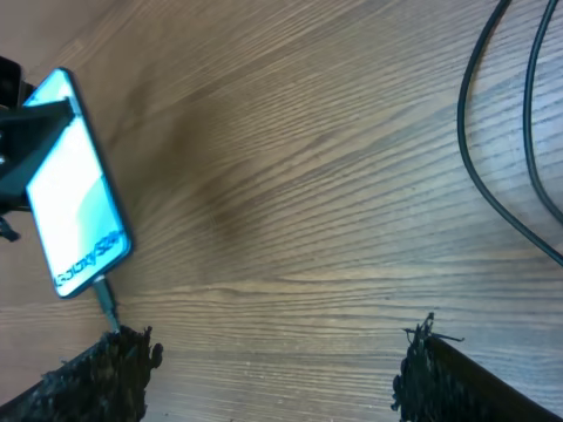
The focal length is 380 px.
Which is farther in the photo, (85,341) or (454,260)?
(85,341)

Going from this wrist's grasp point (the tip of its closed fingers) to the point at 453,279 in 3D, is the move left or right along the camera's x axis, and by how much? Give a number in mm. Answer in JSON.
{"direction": "right", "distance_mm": 129}

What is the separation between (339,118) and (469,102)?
4.01 inches

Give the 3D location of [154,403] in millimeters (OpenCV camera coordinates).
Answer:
(-159, 242, 474)

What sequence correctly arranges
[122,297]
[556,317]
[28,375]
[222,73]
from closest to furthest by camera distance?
[556,317]
[222,73]
[122,297]
[28,375]

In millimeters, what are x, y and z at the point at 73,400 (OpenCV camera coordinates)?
(-34, 31, 62)

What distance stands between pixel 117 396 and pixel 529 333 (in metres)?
0.275

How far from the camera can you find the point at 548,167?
9.82 inches

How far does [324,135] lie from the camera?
336 millimetres

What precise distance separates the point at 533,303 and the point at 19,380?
801mm

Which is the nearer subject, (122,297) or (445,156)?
(445,156)

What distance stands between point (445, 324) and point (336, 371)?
4.21 inches

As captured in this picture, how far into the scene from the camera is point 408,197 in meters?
0.299

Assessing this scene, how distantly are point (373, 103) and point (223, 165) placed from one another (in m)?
0.168

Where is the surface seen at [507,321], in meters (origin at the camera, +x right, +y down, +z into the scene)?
(0.158, 0.078, 0.266)

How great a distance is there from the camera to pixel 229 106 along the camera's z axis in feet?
1.291

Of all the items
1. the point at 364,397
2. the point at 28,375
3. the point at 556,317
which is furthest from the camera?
the point at 28,375

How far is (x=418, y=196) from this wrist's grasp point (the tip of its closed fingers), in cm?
23.1

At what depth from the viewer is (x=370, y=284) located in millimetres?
318

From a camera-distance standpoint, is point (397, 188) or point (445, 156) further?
point (397, 188)

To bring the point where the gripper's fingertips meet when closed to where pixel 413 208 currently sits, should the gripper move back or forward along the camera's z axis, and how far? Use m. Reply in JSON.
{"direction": "forward", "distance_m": 0.202}

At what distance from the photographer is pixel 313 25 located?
1.111ft

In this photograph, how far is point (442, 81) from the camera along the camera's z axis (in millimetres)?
283

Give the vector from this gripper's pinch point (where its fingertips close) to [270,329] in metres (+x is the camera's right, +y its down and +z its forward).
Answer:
(-0.010, 0.083, 0.279)

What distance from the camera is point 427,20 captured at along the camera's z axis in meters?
0.287

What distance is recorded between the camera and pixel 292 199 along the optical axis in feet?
1.169

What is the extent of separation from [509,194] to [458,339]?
11.2 cm
